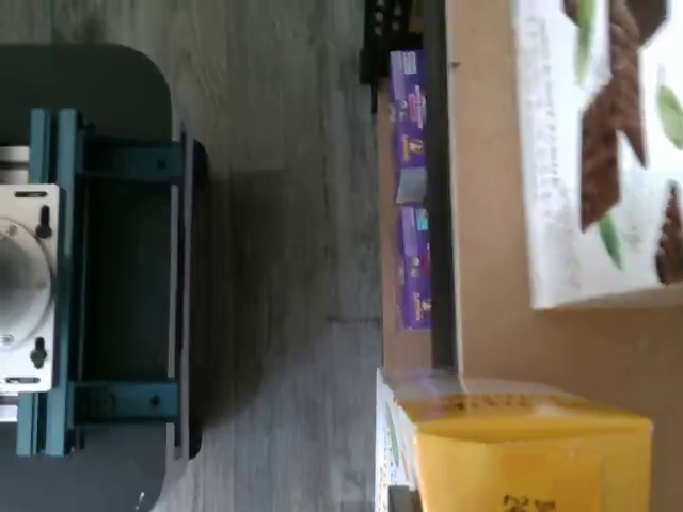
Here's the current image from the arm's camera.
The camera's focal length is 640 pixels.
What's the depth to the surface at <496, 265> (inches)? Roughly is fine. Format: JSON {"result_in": 10}
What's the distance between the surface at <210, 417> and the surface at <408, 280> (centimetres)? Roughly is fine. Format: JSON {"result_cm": 43}
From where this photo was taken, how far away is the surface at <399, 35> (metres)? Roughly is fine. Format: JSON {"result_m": 0.86}
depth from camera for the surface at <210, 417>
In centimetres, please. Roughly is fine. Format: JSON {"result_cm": 97}
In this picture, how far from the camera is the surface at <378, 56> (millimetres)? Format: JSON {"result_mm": 899}
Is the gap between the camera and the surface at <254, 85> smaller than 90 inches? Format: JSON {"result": true}
